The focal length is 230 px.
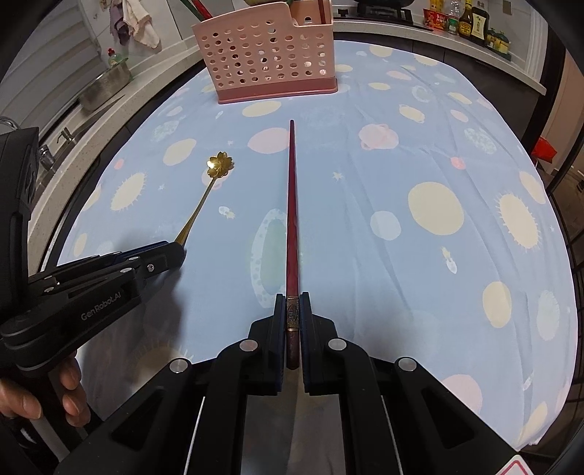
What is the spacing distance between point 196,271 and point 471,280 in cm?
20.1

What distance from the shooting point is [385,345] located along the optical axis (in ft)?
0.380

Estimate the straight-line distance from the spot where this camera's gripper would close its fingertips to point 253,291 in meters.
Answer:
0.032

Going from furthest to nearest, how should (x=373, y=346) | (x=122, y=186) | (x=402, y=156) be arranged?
(x=122, y=186) → (x=402, y=156) → (x=373, y=346)

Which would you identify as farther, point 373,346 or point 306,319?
point 373,346

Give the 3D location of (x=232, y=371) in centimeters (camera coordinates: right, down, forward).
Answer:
(-1.9, 4.0, 6.2)

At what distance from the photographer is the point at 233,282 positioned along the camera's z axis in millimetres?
149

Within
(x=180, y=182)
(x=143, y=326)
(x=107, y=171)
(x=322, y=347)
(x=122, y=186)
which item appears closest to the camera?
(x=322, y=347)

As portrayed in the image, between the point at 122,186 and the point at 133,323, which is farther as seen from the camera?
the point at 122,186

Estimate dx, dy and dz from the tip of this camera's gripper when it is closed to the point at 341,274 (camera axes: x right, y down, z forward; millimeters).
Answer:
(30, -18, 12)

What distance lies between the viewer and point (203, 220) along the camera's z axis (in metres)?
0.180

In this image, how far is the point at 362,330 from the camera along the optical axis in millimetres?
123

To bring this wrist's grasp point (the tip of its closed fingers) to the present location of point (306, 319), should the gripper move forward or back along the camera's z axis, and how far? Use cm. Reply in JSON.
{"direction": "back", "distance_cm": 3.3}

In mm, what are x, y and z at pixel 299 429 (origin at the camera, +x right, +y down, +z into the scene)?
(3, 106, 99)

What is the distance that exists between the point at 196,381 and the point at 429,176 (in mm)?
216

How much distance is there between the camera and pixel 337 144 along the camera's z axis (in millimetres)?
199

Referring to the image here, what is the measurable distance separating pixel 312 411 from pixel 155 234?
0.192 meters

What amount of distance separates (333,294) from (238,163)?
15.2 cm

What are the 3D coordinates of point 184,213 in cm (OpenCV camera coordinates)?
(-9.9, -2.9, 18.8)

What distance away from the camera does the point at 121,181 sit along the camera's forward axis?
241 millimetres

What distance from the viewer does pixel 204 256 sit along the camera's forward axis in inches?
6.40

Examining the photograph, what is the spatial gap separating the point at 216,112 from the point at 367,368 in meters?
0.341

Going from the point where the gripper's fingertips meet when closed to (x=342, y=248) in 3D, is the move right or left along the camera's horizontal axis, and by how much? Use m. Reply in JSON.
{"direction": "right", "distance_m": 0.031}

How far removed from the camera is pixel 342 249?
149 millimetres

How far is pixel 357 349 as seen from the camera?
73 millimetres

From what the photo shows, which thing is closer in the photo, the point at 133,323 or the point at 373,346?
the point at 373,346
